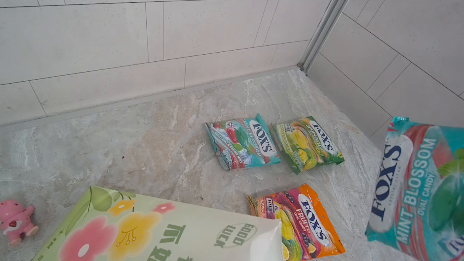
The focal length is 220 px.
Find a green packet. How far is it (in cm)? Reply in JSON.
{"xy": [308, 148], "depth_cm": 52.0}
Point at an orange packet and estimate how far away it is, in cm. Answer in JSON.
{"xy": [310, 238], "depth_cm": 40.3}
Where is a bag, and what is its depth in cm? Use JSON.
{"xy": [458, 209], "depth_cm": 17.8}
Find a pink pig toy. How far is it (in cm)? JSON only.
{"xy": [13, 217], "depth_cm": 33.6}
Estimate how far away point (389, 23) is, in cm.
58.6
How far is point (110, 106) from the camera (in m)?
0.526
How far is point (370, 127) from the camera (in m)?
0.692
